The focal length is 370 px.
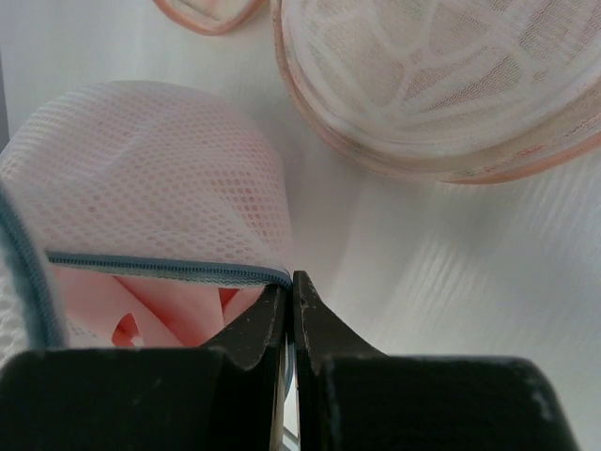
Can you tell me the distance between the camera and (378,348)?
221 mm

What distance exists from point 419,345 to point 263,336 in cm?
14.8

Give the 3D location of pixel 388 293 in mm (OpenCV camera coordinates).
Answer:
(50, 37, 209)

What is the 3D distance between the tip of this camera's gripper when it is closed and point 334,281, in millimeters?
85

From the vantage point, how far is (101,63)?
335 mm

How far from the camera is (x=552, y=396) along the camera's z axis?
0.033 metres

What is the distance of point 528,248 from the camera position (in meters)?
0.162

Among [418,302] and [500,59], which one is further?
[418,302]

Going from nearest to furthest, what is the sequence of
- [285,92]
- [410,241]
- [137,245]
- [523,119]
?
[137,245] < [523,119] < [410,241] < [285,92]

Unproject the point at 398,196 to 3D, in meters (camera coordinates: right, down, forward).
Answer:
(0.051, -0.017, 0.193)

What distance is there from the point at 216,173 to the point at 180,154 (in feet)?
0.047

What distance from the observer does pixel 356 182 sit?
0.676ft

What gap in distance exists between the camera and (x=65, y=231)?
0.108m

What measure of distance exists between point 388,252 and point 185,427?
0.600 feet

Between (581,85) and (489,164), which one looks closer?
(581,85)

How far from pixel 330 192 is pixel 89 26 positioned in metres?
0.291

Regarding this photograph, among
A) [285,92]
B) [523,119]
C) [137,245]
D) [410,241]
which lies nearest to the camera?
[137,245]

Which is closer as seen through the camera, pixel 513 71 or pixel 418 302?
pixel 513 71

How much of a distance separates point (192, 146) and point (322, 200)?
0.103m

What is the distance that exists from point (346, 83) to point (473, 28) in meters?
0.061

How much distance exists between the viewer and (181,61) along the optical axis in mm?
270

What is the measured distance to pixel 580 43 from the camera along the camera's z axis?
126 mm

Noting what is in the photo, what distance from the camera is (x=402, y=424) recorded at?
3.0 centimetres

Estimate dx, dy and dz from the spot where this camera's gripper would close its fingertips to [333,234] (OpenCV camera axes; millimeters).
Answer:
(24, -17, 73)

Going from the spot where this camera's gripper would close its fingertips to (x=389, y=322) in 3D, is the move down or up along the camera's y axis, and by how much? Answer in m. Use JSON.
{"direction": "down", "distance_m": 0.034}

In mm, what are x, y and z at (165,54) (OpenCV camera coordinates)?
(-103, -133, 279)

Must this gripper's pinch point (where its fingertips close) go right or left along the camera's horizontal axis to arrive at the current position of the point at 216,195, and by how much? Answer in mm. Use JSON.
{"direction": "left", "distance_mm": 25}
